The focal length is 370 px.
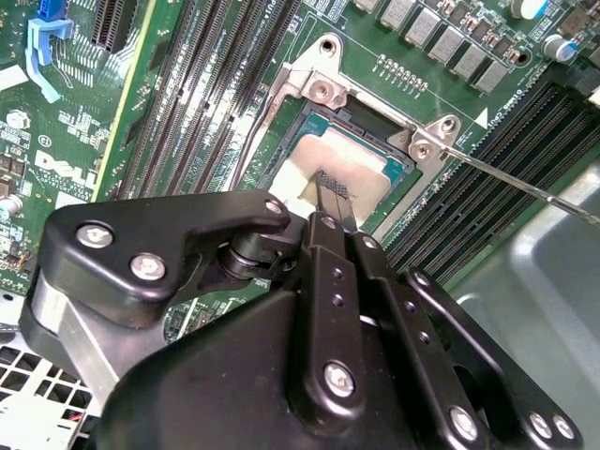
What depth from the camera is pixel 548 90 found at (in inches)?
5.24

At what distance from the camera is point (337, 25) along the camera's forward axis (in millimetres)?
126

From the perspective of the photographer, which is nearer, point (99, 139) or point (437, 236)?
point (99, 139)

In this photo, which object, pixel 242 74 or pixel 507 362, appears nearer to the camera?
pixel 507 362

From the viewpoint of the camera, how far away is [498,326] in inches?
6.45

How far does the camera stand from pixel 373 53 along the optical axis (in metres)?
0.131

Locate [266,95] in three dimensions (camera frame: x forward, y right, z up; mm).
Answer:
(138, -12, 48)

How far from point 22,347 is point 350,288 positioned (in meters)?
0.253

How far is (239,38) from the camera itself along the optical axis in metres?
0.127

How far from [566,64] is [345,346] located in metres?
0.127

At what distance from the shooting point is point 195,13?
123mm

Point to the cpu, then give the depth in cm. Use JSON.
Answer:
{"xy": [363, 157], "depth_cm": 14.6}

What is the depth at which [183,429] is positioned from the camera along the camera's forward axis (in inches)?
1.97

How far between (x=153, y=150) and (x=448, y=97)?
11.7cm

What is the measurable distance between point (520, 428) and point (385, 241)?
4.02 inches

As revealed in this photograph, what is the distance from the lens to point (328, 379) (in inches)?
2.43

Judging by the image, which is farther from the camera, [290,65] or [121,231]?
[290,65]

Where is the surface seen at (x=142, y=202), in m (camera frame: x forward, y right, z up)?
(0.085, -0.036, 0.005)

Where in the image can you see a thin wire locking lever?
(525, 184)
